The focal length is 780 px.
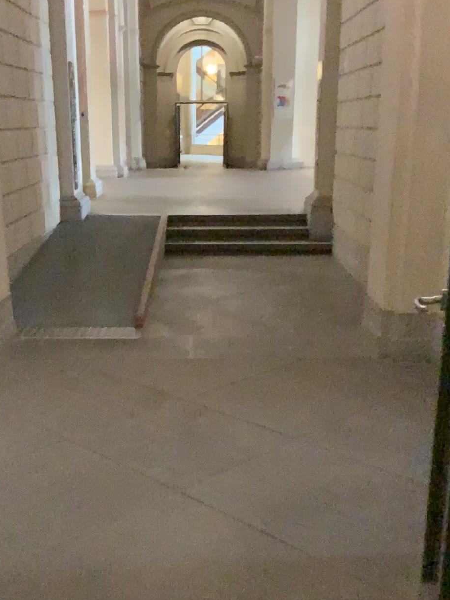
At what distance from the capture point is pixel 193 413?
421 cm

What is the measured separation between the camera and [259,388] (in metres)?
4.58

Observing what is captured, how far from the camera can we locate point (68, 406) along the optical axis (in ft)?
14.0

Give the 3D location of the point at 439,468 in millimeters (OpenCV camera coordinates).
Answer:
(679, 537, 2466)

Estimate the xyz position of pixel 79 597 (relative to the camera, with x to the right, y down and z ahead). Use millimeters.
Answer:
(-494, 1011, 2577)

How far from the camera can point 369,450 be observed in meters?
3.78

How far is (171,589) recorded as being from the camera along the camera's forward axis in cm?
264

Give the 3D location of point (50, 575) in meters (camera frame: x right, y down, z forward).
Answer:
(-0.62, 0.98, 2.70)

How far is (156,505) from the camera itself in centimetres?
323

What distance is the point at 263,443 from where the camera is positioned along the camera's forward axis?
3864 mm

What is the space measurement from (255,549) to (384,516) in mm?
603

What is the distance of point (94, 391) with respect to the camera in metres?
4.50

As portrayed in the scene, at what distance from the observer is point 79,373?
4778mm
